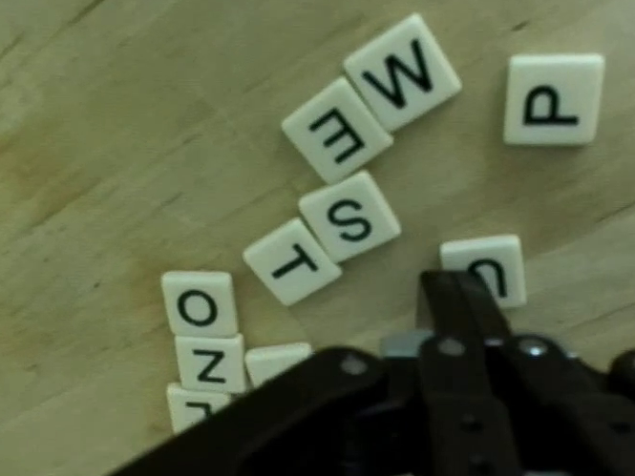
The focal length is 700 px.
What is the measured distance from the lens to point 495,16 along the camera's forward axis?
144 millimetres

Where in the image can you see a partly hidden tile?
(194, 405)

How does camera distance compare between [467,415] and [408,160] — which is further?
[408,160]

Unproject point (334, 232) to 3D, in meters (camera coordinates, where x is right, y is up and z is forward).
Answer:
(0.004, 0.001, 0.169)

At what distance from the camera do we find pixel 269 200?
17.2cm

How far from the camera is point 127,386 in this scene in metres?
0.209

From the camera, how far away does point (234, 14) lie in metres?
0.152

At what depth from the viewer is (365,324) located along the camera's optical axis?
18.5 centimetres

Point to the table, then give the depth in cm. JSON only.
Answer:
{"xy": [20, 438], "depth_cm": 22.7}

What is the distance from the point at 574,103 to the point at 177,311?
111 mm

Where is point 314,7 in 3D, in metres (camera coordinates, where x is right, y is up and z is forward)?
(-0.001, 0.049, 0.149)

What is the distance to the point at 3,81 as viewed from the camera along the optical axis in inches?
6.60

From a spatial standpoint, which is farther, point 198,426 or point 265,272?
point 265,272

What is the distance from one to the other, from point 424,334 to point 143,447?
0.117m

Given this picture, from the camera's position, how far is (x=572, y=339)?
0.585 feet

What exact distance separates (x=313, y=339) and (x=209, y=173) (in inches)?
2.12

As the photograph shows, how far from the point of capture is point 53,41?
161mm

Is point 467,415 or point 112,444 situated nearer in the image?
point 467,415

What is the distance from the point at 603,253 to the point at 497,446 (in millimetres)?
89
